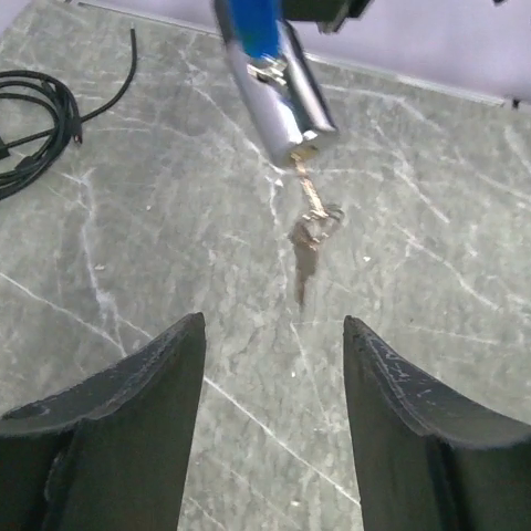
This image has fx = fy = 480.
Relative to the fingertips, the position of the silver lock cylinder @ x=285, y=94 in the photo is higher.
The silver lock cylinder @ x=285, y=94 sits 5.7 inches from the camera.
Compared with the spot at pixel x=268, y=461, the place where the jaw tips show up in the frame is higher.
